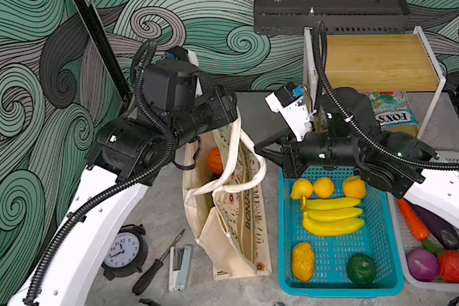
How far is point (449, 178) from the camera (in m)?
0.463
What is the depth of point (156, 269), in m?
0.845
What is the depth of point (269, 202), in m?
0.966
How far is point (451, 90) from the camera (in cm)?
126.8
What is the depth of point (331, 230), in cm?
88.7
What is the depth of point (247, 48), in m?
1.148
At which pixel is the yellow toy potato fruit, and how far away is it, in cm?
(303, 257), 82.3 cm
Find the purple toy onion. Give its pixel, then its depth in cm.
(423, 265), 79.7 cm
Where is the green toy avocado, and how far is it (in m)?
(361, 268), 0.805 m
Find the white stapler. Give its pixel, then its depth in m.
(180, 259), 0.844 m
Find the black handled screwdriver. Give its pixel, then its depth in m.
(145, 280), 0.820 m
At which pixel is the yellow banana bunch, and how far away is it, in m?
(333, 216), 0.899 m
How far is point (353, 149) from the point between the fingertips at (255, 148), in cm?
19.3
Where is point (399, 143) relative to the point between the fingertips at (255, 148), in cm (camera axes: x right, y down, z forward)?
21.1, -1.9, -15.2
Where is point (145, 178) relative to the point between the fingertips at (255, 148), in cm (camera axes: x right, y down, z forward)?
-11.0, 1.5, -24.0
